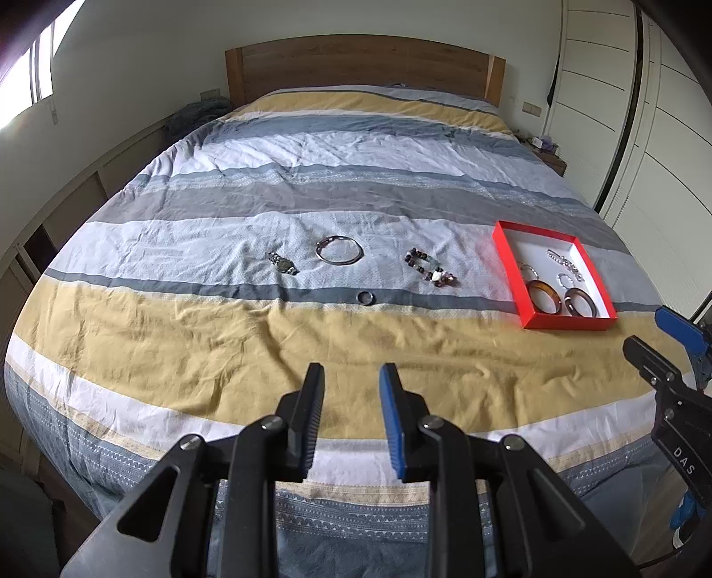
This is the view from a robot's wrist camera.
For this image, is the camera closer to the striped bedspread located at column 312, row 178 or not, when compared with the spot at column 565, row 245? Yes or no?

no

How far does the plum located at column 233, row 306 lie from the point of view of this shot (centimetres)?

I'd need a view that shows the plum, and this one doesn't.

Are the camera and the spot at column 493, row 217 separated by more than 100 cm? Yes or no?

no

Point to a wooden headboard, then give the depth in centimetres.

column 365, row 67, 126.5 cm

